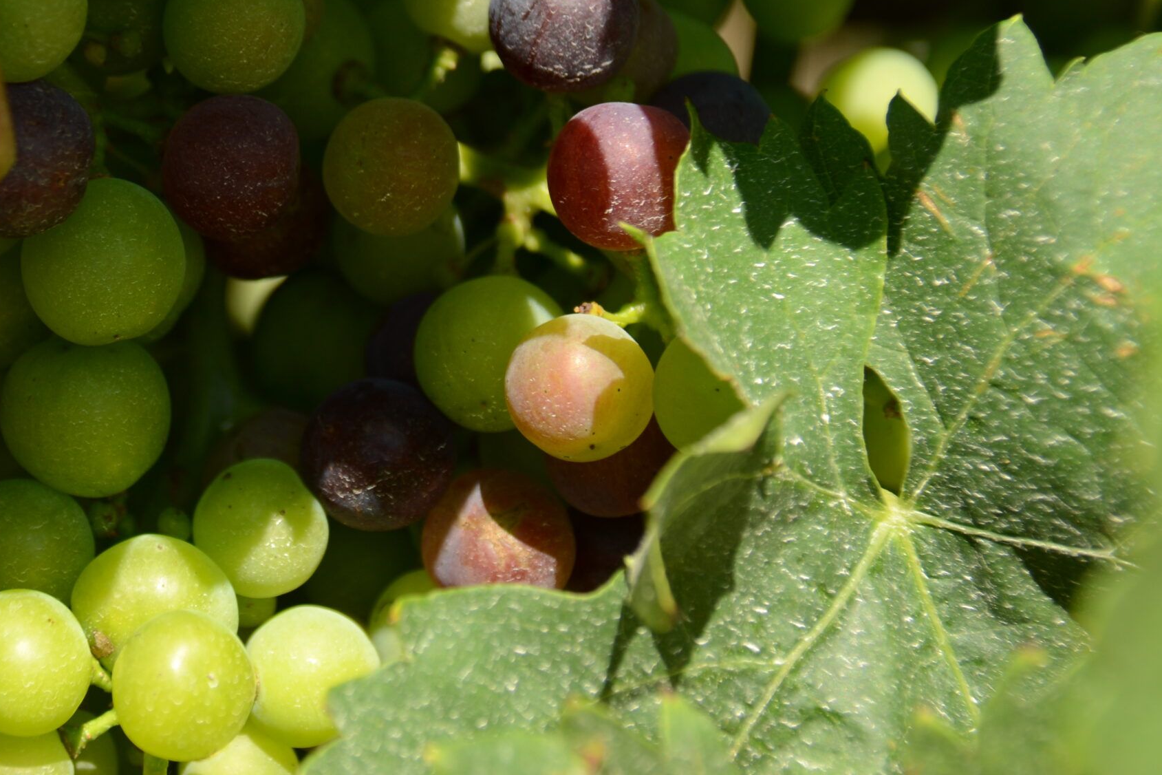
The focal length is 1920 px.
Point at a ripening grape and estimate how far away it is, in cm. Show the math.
Pixel: (579, 387)
Edge pixels: (524, 340), (636, 437)
Span in pixels = √((636 - 524)² + (437 - 340)²) = 148 px
Real span ≈ 1.2 cm
Distance from the camera = focal length × real span / span in pixels = 1920 × 1.2 / 148 = 15.6 cm
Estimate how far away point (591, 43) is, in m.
0.166
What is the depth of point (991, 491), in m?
0.163
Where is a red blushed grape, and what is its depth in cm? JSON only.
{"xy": [33, 167], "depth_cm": 15.1}
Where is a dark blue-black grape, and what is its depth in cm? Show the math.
Pixel: (563, 19)
Edge pixels: (489, 0), (633, 36)
Span in pixels = √((633 - 489)² + (36 - 0)²) = 148 px
Real span ≈ 1.3 cm
Distance from the camera = focal length × real span / span in pixels = 1920 × 1.3 / 148 = 16.9 cm
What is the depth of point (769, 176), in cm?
16.4
